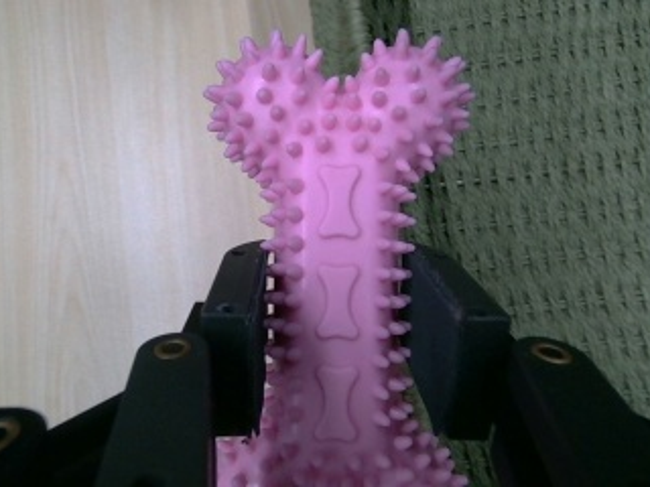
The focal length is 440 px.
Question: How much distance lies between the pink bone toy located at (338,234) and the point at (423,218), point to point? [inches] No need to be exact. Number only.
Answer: 8

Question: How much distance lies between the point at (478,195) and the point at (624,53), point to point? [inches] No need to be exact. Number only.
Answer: 5

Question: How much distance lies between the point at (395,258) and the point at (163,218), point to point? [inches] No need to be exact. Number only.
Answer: 9

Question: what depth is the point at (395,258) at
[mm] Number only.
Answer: 82

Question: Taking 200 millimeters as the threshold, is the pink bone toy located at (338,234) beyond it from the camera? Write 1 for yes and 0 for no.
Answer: 0

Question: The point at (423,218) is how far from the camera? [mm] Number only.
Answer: 266

